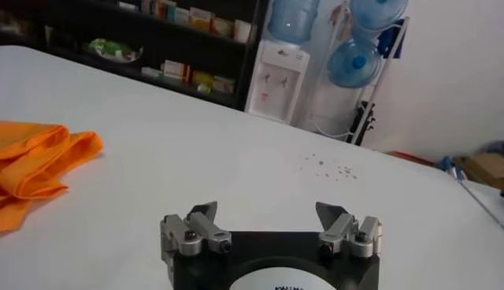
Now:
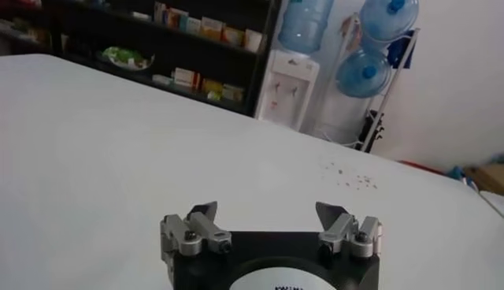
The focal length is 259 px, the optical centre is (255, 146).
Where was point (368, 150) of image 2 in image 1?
[359, 142]
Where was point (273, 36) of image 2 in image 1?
[263, 26]
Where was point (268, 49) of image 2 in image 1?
[257, 39]
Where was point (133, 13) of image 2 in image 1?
[119, 3]
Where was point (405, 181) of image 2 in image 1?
[387, 171]
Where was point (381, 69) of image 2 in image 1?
[371, 59]
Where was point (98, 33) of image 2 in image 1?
[84, 24]
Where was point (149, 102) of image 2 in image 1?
[128, 94]
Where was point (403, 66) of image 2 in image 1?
[393, 56]
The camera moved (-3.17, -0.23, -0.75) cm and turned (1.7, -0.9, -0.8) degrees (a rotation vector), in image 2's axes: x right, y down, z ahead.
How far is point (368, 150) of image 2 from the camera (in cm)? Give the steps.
In image 1: (359, 142)
Lens distortion: small
With the camera's turn undone = (359, 142) rotated by (-1.7, 0.9, 0.8) degrees = (364, 151)
Parallax in x = 364 − 368 = -4 px, too small to triangulate
Depth ≈ 184.6 cm
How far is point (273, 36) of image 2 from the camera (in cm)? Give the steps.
In image 1: (263, 26)
Lens distortion: small
With the camera's turn undone = (263, 26) rotated by (-1.7, 0.9, 0.8) degrees = (269, 35)
Parallax in x = 269 − 273 = -4 px, too small to triangulate
Depth ≈ 169.3 cm
